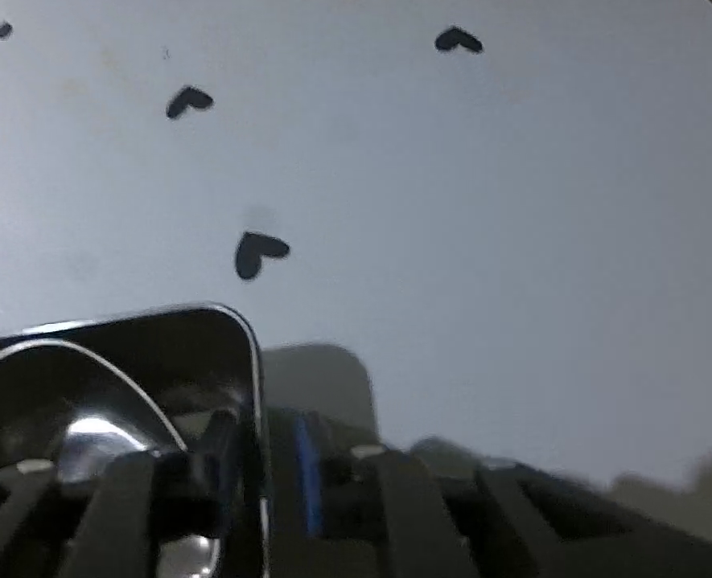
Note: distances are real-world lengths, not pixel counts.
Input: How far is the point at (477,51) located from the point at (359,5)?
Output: 8 cm
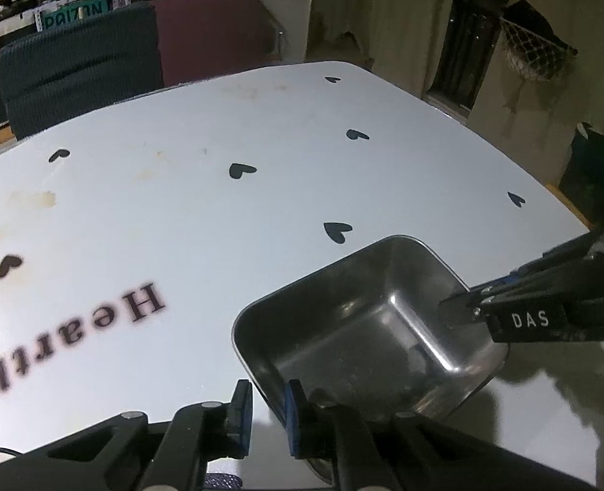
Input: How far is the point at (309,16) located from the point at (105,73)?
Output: 188 cm
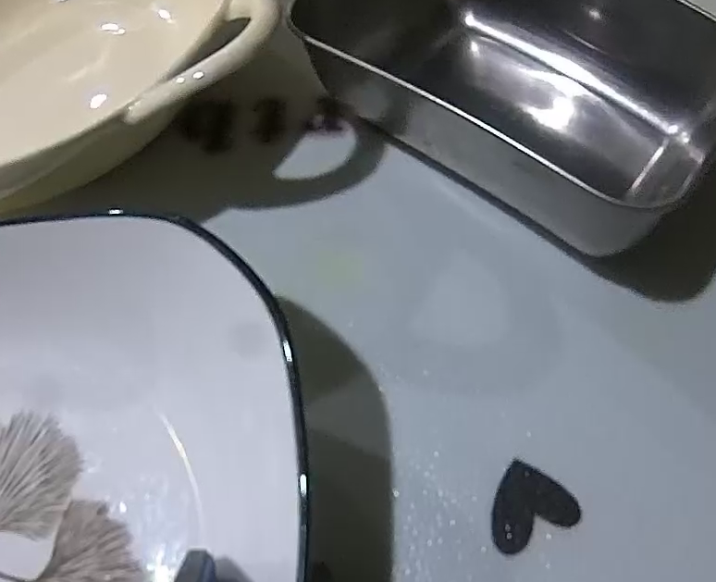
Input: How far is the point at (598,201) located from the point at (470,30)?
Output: 12 cm
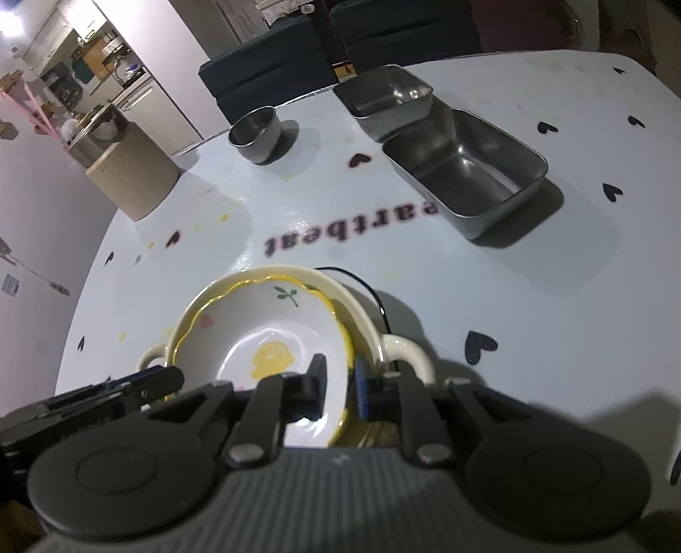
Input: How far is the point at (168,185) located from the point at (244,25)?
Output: 218 cm
